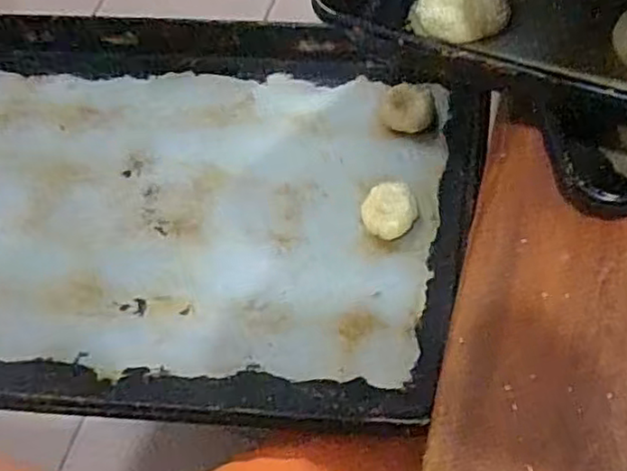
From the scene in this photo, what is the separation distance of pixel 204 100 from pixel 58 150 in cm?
15.6

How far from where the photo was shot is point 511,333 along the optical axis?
0.367 meters

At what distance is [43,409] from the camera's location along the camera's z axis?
0.568 meters

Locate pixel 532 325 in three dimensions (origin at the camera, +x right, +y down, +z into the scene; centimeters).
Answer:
(12.9, 5.3, 36.6)

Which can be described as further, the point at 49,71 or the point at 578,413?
the point at 49,71

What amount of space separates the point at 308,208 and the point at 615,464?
1.291 ft

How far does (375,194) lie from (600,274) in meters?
0.275

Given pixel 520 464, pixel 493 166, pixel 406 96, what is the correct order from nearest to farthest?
pixel 520 464 → pixel 493 166 → pixel 406 96

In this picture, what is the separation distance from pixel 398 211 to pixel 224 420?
9.01 inches

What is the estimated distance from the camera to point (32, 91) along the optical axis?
811 mm

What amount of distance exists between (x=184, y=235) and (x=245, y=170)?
8.9 cm

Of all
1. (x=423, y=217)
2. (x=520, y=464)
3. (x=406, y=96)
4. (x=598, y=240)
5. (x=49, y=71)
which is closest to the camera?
(x=520, y=464)

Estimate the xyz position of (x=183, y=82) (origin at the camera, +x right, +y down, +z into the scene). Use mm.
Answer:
(-131, -167, 756)

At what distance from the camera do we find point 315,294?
60.4 cm

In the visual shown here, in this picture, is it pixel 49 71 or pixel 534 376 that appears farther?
pixel 49 71

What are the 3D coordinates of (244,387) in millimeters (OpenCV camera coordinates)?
(-51, 126, 573)

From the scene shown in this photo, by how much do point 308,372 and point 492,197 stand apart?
0.778 ft

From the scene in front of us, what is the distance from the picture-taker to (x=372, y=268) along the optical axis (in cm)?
60.1

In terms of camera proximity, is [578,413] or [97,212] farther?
[97,212]

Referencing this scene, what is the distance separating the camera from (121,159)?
2.393 ft

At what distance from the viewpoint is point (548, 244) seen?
0.384 metres

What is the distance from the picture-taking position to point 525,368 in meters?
0.356

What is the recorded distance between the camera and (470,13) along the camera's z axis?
1.353ft
